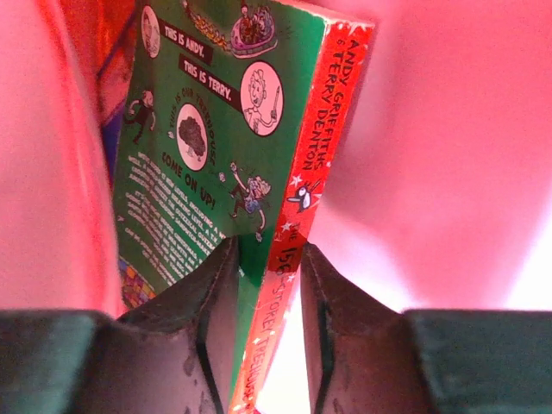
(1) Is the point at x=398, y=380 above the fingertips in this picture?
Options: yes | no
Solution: no
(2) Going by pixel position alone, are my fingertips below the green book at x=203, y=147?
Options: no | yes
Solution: yes
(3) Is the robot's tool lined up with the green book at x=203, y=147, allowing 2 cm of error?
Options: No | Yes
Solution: No
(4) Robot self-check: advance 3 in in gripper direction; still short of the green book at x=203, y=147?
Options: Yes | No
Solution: No
